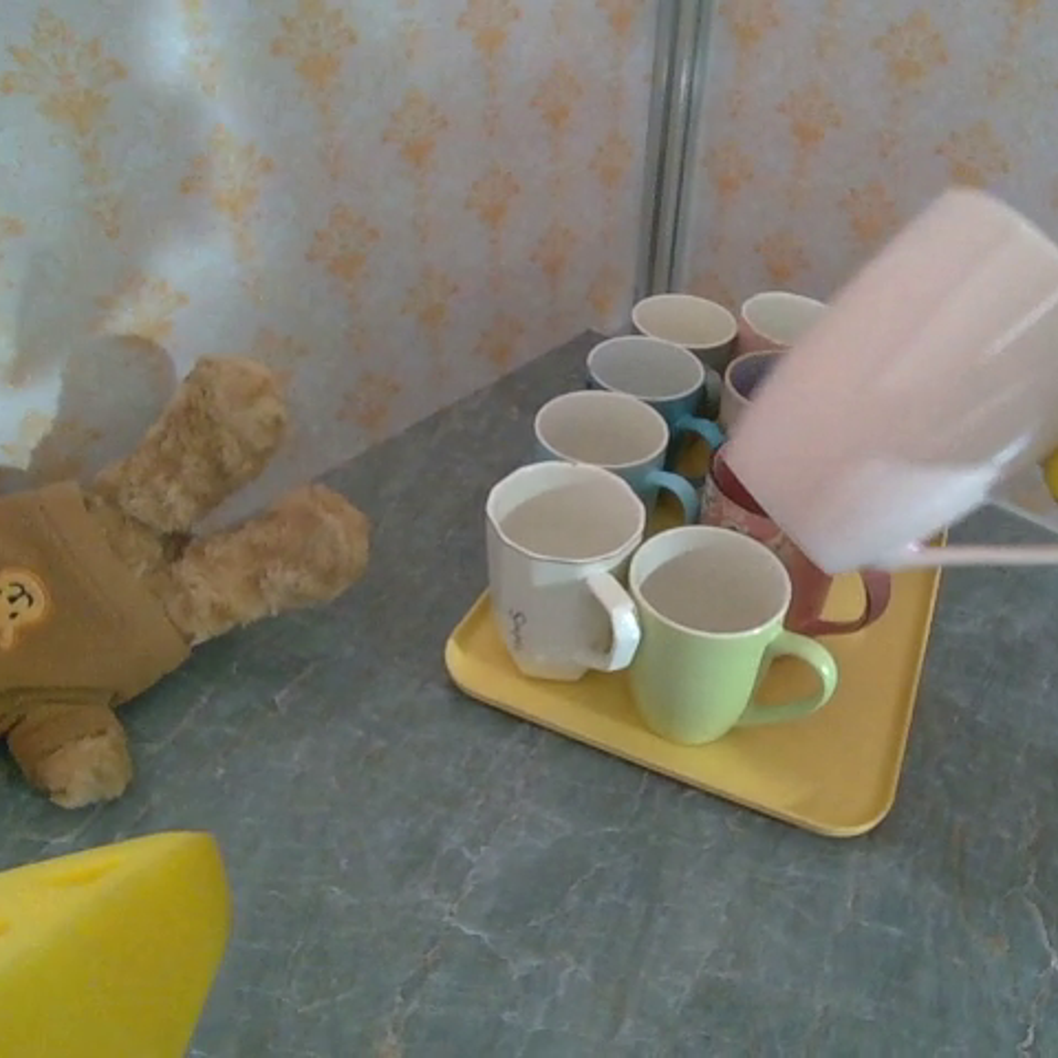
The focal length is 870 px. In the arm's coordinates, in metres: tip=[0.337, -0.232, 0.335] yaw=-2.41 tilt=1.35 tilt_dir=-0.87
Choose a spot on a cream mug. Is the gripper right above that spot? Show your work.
Cream mug: at (968, 351)
Where the gripper would land: below the picture
Offset right in the picture ~ 0.088 m
Offset up in the picture ~ 0.161 m
Picture right, in the arm's axes = (cos(yaw), sin(yaw)) = (cos(-2.41), sin(-2.41)) = (-0.744, -0.668)
Picture up, in the arm's axes = (-sin(yaw), cos(yaw)) = (0.668, -0.744)
Move = offset right * picture right + offset up * picture up = 0.088 * (-0.744, -0.668) + 0.161 * (0.668, -0.744) = (0.042, -0.179) m
Goal = tip + move = (0.337, -0.232) + (0.042, -0.179) = (0.379, -0.411) m
Length of the move = sqrt(0.042**2 + (-0.179)**2) = 0.184 m
Lined up (within 0.02 m)? 0.184 >= 0.02, so no
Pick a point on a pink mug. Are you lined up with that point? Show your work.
Pink mug: at (728, 508)
Where the gripper would land: below the picture
Offset right in the picture ~ 0.064 m
Offset up in the picture ~ 0.331 m
Picture right, in the arm's axes = (cos(yaw), sin(yaw)) = (cos(-2.41), sin(-2.41)) = (-0.744, -0.668)
Picture up, in the arm's axes = (-sin(yaw), cos(yaw)) = (0.668, -0.744)
Move = offset right * picture right + offset up * picture up = 0.064 * (-0.744, -0.668) + 0.331 * (0.668, -0.744) = (0.173, -0.289) m
Goal = tip + move = (0.337, -0.232) + (0.173, -0.289) = (0.510, -0.521) m
Length of the move = sqrt(0.173**2 + (-0.289)**2) = 0.337 m
Lined up (within 0.02 m)? 0.337 >= 0.02, so no
